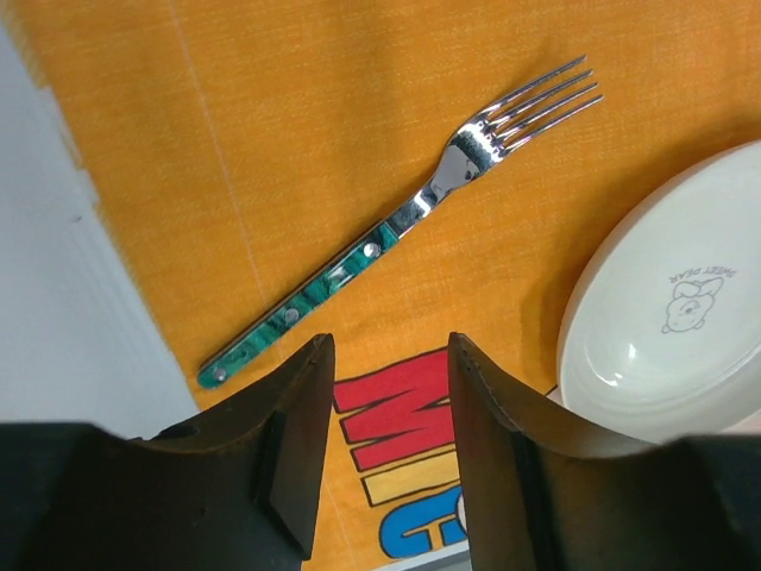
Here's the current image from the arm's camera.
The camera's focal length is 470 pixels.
> Does the fork located at 495,131 lie left or right of the jaws?
right
> Which direction and how far sideways to align the fingertips with the plate located at 659,359? In centimeters, please.
16.8 right
> Question for the scene: gripper goes 21 cm ahead in its facing direction — is the fork located at 495,131 still beyond it?
no
> How far does the hand need to go straight ahead to be even with the plate located at 659,359? In centimeters, please.
7.0
